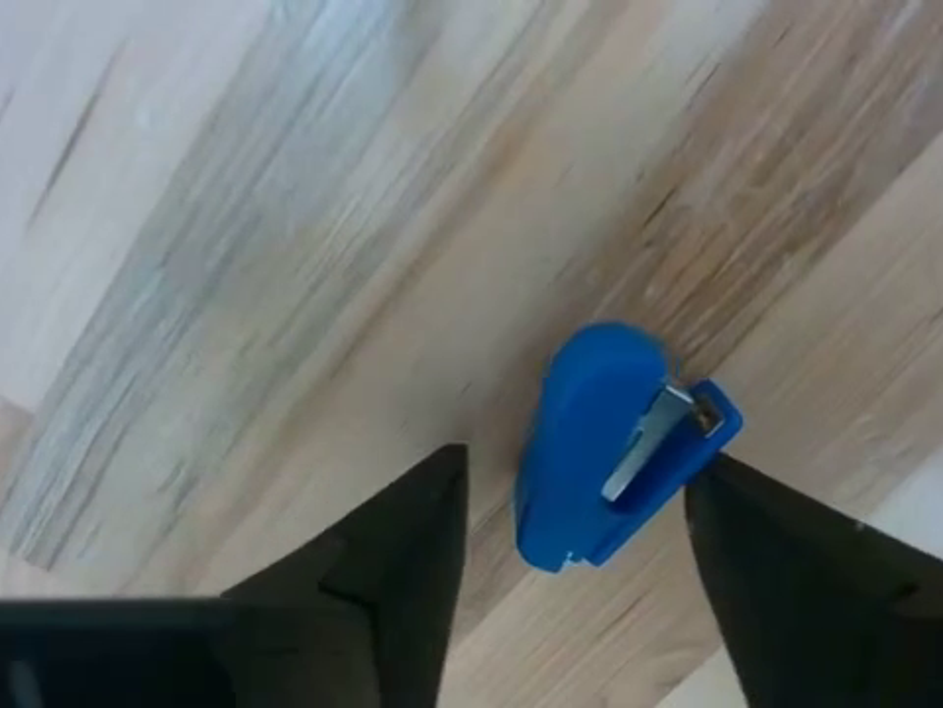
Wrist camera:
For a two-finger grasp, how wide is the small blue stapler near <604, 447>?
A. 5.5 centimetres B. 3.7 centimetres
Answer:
B.
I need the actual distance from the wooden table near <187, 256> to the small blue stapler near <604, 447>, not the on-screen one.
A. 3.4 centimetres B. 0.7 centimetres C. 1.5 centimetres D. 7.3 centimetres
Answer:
D.
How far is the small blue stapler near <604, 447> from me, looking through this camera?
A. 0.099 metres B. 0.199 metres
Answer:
A.
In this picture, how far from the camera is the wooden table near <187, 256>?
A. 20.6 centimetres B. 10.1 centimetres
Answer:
B.
